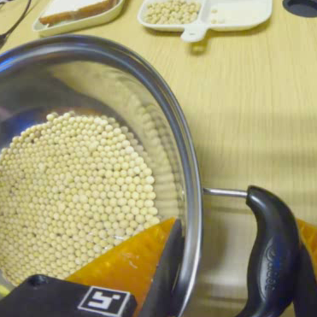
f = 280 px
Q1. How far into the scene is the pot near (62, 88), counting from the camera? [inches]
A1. 8.9

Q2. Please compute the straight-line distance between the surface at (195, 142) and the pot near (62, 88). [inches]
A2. 5.0

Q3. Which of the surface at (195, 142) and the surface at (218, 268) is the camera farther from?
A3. surface at (195, 142)

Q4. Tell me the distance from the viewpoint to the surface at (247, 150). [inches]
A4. 7.8

